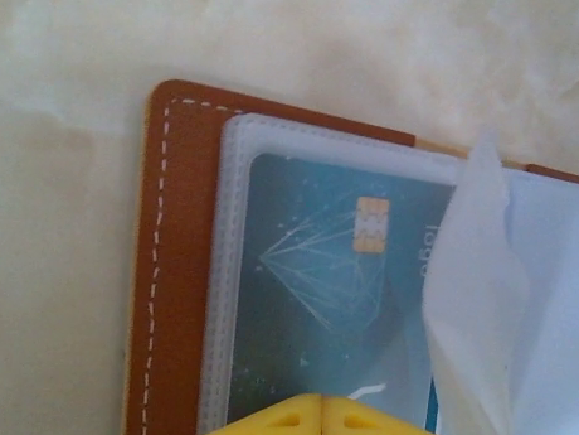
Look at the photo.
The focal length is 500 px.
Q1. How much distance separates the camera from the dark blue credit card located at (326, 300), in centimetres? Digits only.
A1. 9.8

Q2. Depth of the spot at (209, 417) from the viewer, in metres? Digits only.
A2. 0.089

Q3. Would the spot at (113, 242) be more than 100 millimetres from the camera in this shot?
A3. no

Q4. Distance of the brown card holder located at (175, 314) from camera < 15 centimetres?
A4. yes

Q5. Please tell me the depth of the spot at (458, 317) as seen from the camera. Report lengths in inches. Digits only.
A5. 4.4

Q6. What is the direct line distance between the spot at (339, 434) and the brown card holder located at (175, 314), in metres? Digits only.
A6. 0.034

